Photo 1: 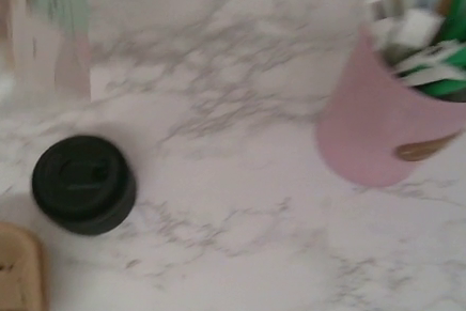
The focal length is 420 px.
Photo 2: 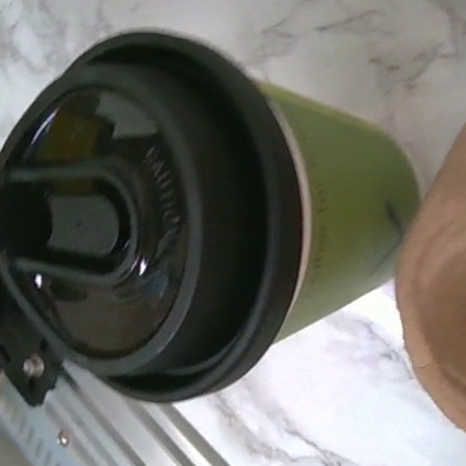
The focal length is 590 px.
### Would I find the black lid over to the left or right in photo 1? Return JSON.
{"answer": "left"}

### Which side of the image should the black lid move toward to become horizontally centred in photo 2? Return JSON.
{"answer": "right"}

